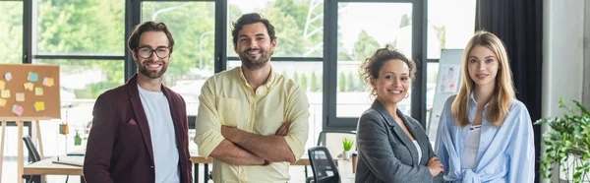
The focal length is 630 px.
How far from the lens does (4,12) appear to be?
7035mm

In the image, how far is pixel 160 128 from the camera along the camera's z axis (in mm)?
2594

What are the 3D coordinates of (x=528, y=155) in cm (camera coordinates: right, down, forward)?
(98, 27, 262)

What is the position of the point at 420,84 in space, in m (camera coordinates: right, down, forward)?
(1.40, -0.08, 6.96)

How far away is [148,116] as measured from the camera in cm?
259

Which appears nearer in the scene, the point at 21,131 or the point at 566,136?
the point at 566,136

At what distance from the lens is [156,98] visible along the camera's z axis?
266 centimetres

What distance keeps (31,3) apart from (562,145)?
224 inches

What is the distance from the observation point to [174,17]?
7.04 meters

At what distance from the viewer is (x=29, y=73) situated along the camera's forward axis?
20.6 feet

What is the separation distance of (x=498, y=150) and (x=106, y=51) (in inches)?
214

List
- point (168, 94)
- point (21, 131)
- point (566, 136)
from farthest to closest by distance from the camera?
point (21, 131)
point (566, 136)
point (168, 94)

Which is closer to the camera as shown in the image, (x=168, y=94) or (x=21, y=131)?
(x=168, y=94)

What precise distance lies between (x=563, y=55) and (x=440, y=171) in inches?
156

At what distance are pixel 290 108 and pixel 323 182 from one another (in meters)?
2.15

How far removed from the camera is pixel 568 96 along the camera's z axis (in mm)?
5891

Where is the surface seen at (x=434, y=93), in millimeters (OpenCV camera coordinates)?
(1530, 27, 6879)

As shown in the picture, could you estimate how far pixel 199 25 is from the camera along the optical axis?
7.02 meters

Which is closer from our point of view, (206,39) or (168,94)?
(168,94)

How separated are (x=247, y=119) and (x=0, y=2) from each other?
5463 mm

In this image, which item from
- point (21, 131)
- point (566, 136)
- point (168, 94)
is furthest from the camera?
point (21, 131)

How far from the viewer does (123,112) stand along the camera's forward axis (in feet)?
8.29

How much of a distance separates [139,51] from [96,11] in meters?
4.79
